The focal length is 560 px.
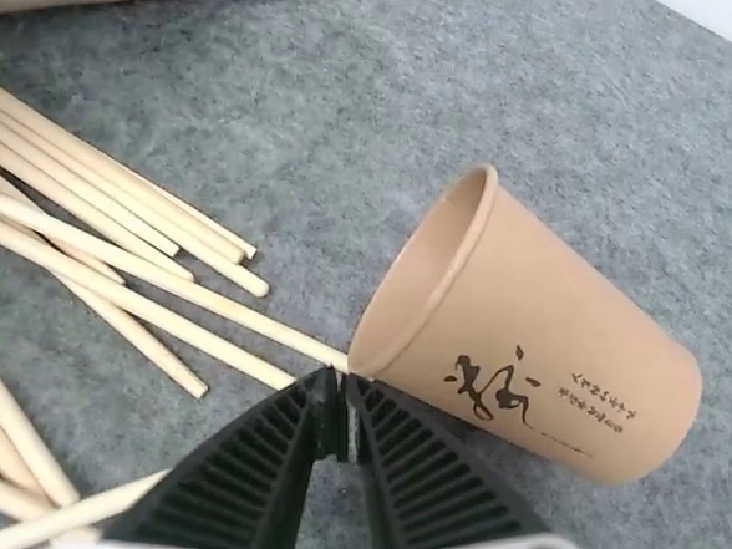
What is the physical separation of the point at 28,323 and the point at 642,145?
21.9cm

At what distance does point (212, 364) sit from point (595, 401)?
0.10 metres

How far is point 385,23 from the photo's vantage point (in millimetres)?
210

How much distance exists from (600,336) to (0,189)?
0.513ft

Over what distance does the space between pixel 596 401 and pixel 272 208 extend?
10.3 cm

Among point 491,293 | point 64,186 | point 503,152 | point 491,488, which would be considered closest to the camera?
point 491,488

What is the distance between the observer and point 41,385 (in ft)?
0.48

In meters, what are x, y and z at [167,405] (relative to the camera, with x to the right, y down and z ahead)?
(-0.053, 0.035, 0.153)

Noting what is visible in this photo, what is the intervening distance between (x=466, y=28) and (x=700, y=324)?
0.14m

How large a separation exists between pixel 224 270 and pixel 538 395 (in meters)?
0.09

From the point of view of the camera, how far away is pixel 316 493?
0.512 feet

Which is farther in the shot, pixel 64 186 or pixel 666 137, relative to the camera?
pixel 666 137

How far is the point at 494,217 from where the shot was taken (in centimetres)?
12.5

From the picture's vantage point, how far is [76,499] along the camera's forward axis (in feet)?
0.45

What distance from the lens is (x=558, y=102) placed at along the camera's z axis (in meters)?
0.22

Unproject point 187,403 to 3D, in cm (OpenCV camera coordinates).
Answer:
(-4.8, 3.5, 15.4)

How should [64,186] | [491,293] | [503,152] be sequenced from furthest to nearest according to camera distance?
[503,152] > [64,186] > [491,293]

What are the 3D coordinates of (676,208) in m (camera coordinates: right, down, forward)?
(0.117, -0.025, 0.215)

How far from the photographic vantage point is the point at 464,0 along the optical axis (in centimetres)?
22.8

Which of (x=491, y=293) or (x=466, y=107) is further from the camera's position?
(x=466, y=107)

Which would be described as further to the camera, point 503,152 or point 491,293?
point 503,152

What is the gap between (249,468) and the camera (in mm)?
94

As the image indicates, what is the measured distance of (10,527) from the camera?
12.9cm
